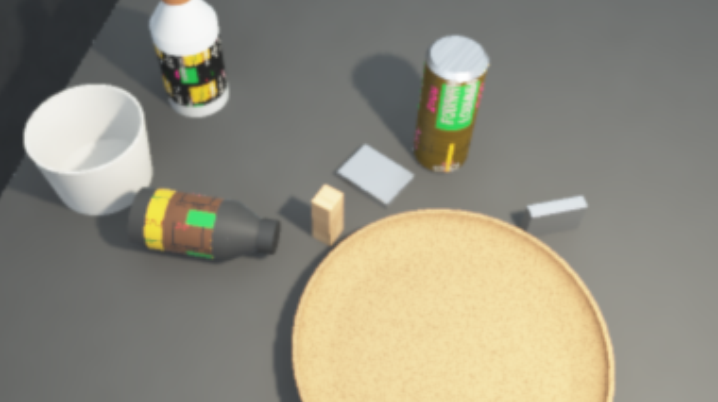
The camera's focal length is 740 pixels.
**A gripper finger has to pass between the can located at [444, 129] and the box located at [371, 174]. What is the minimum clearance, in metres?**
0.016

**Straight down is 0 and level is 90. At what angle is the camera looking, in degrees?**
35

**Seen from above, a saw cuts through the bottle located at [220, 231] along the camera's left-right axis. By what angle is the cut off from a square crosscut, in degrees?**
82

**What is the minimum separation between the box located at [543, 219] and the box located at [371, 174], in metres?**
0.107

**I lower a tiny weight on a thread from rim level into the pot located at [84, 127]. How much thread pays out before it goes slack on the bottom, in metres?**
0.068

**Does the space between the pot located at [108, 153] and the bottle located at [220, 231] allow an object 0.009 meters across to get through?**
Yes

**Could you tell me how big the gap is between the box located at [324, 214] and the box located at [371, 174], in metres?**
0.043

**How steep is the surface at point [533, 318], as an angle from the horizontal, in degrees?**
0

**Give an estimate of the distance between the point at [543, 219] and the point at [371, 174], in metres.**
0.162

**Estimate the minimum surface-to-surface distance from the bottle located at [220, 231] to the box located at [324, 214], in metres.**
0.028

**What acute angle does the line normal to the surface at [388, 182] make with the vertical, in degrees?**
1

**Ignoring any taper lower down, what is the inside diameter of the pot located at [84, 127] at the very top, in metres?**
0.098

